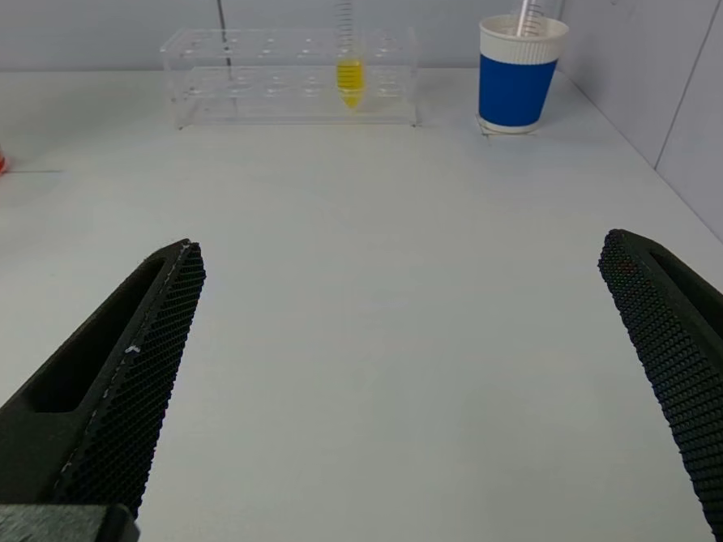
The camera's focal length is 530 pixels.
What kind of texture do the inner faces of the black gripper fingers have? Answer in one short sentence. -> They have a bumpy, ridged texture.
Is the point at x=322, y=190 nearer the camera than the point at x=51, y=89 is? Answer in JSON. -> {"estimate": true}
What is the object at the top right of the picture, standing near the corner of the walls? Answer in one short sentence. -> It is a blue and white paper cup.
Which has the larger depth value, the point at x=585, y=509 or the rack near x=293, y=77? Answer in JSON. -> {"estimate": "rack near x=293, y=77"}
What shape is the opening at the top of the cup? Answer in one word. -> Round
